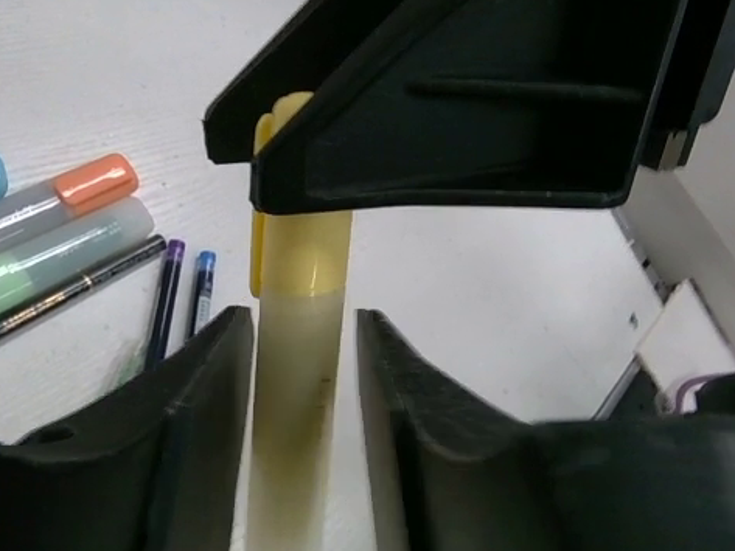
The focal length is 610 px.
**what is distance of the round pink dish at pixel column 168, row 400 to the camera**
no round pink dish in view

**Do you have the thin dark pen in sight? Reply YES or NO.**
YES

